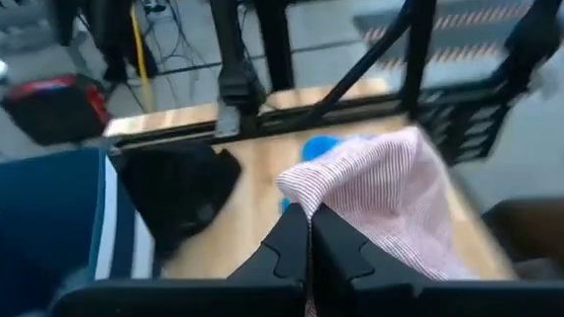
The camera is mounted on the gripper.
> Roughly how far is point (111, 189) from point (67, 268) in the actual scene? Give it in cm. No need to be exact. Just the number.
26
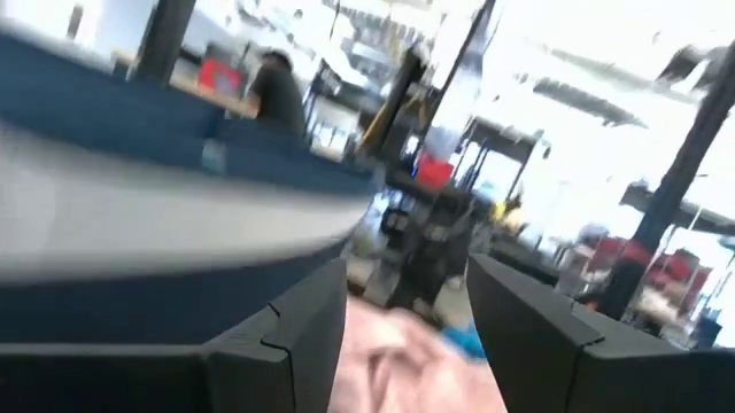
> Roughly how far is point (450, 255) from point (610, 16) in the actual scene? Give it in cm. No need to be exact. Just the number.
427
